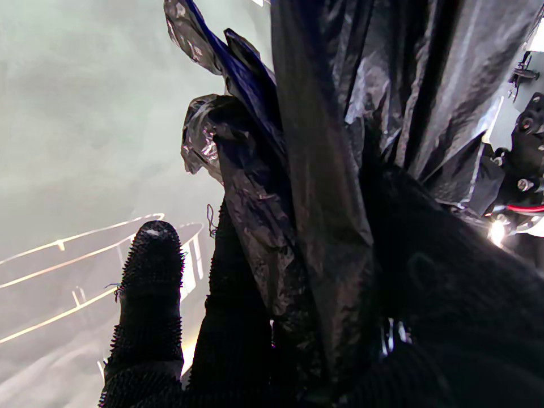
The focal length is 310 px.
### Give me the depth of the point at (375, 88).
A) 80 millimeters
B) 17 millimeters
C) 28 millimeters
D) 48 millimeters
A

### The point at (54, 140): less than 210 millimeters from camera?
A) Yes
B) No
B

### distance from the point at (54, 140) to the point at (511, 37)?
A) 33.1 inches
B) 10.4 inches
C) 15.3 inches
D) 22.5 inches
D

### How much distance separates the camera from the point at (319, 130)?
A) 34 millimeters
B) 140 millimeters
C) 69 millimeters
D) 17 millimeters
C

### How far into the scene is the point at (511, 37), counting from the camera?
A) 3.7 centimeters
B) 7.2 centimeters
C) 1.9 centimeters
B

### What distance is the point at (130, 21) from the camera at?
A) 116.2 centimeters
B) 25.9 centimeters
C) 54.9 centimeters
C

